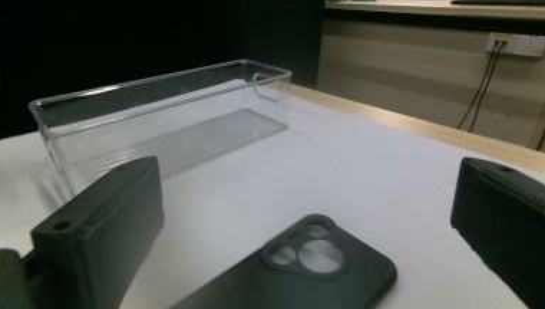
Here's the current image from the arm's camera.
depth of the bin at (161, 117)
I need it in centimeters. 28.1 cm
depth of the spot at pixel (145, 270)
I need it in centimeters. 21.1 cm
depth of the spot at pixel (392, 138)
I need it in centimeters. 37.4 cm
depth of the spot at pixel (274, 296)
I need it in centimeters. 18.1 cm
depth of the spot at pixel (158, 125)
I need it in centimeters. 28.2 cm
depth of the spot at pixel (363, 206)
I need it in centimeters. 26.4 cm
